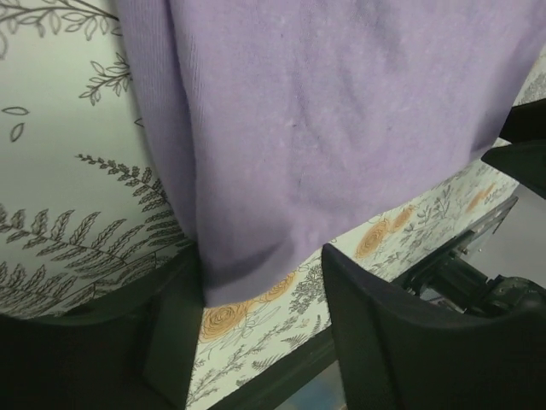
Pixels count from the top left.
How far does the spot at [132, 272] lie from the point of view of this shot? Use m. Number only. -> 0.133
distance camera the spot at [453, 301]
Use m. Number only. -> 0.479
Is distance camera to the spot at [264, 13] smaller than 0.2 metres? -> yep
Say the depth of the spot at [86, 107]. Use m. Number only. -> 0.090
